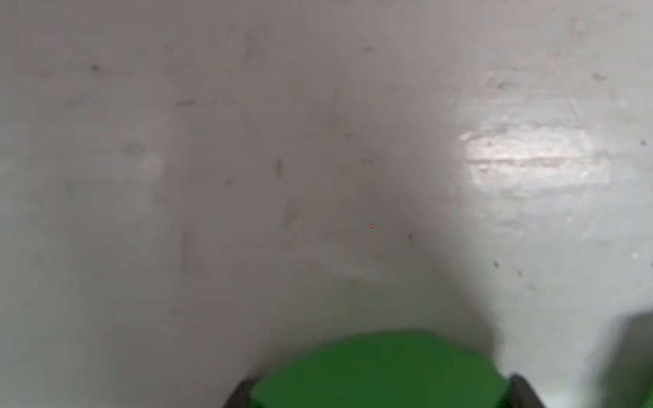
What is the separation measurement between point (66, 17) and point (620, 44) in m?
0.078

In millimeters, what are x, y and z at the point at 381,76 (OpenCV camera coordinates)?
(8, -18, 74)

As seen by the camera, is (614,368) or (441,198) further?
(614,368)

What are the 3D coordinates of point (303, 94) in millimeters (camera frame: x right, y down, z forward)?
(-3, -15, 75)

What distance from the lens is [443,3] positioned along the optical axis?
0.223 ft

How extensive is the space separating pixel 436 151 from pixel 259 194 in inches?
1.12

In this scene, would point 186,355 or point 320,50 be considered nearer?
point 320,50

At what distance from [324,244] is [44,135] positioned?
1.75 inches

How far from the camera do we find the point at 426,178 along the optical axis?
83 mm

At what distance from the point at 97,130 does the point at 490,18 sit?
59mm

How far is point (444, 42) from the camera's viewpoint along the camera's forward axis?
0.071m

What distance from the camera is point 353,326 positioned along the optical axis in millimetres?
98

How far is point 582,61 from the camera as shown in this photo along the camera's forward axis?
0.072 metres

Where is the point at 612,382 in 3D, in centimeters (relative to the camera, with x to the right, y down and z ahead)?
(5.8, 3.3, 10.7)

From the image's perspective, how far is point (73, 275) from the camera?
0.091m

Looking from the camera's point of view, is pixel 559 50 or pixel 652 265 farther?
pixel 652 265

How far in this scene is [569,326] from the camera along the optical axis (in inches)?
3.90

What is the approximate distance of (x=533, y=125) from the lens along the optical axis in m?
0.078

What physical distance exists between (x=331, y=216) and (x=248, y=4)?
0.034 m

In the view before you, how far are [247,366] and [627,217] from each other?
72mm

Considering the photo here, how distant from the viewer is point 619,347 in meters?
0.102
